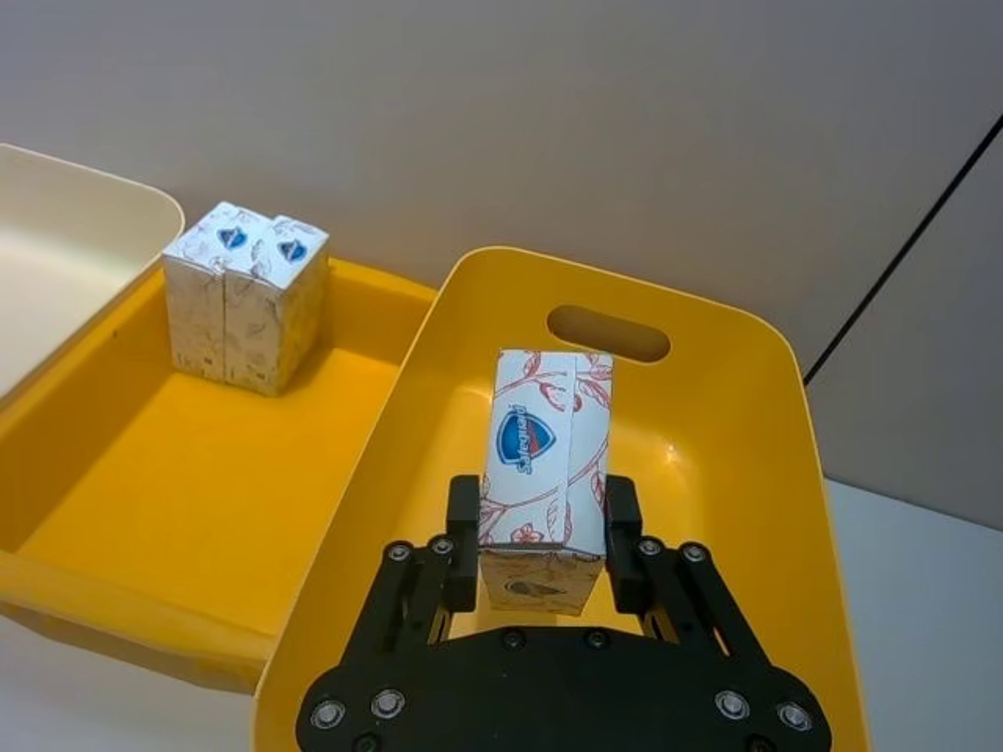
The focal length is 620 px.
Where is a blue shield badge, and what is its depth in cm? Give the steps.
Pixel: (524, 441)
Endpoints: (503, 462), (538, 418)
Size in the image = √((538 − 503)² + (462 − 418)²) = 56 px
Actual size ≈ 1.5 cm
Depth = focal length × actual size / size in the image = 620 × 1.5 / 56 = 16.6 cm
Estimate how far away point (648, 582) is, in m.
0.142
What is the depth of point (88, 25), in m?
0.348
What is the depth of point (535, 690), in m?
0.112
